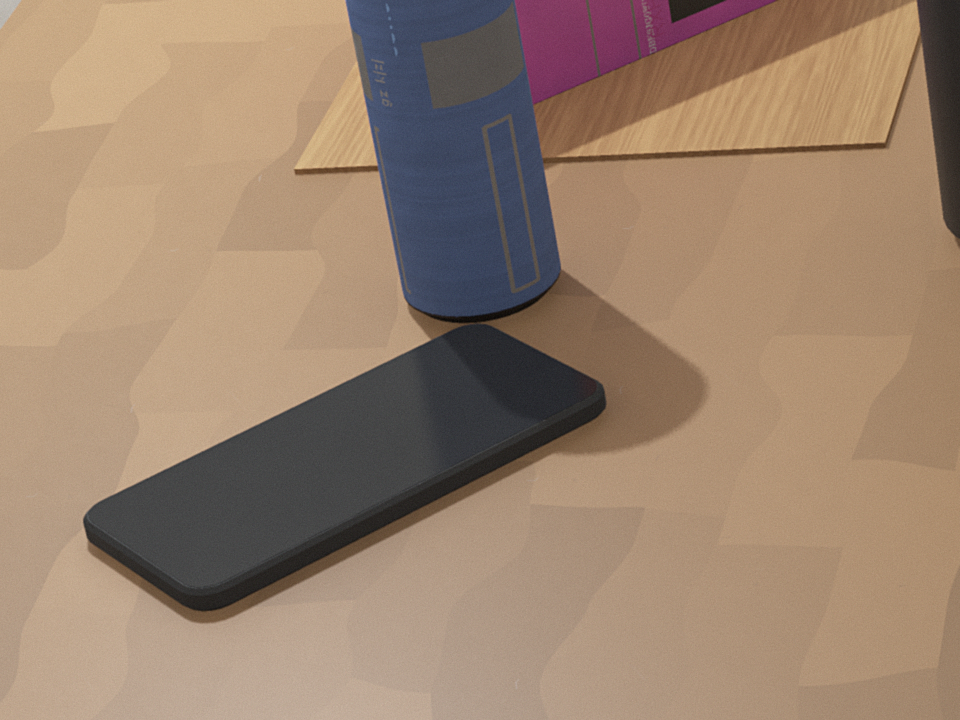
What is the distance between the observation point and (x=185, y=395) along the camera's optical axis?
4.220 feet

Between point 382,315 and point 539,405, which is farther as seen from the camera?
point 382,315

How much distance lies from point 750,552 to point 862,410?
0.082 meters

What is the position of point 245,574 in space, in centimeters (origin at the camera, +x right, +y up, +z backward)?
(-6.9, -6.3, -116.6)

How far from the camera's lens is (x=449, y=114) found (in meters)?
1.256

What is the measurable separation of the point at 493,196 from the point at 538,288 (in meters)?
0.040

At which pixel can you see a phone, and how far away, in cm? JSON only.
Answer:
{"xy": [341, 465], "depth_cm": 121.2}

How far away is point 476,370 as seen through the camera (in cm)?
125.1

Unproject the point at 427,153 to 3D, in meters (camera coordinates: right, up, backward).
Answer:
(-0.017, 0.066, -1.264)

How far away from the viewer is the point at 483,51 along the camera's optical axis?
4.106ft

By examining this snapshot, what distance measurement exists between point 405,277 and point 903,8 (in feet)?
0.839

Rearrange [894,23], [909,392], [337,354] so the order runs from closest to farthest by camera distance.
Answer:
[909,392] < [337,354] < [894,23]

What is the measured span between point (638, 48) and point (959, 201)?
0.693ft

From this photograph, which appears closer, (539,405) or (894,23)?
(539,405)

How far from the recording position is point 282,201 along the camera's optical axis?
4.596 feet

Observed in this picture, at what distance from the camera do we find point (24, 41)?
1.567 m

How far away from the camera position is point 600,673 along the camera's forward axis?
3.619ft

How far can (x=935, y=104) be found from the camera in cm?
126.3
